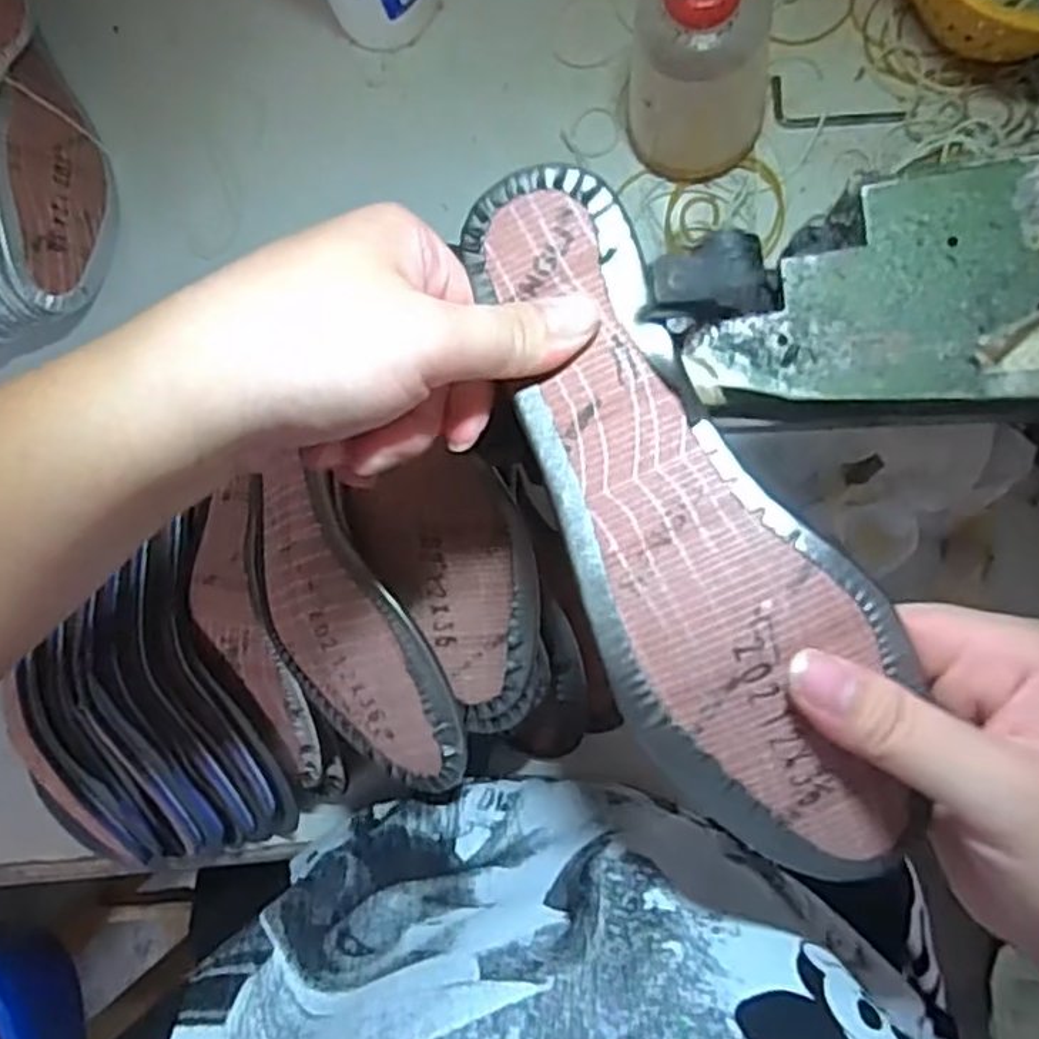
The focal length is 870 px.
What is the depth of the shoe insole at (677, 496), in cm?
25.4
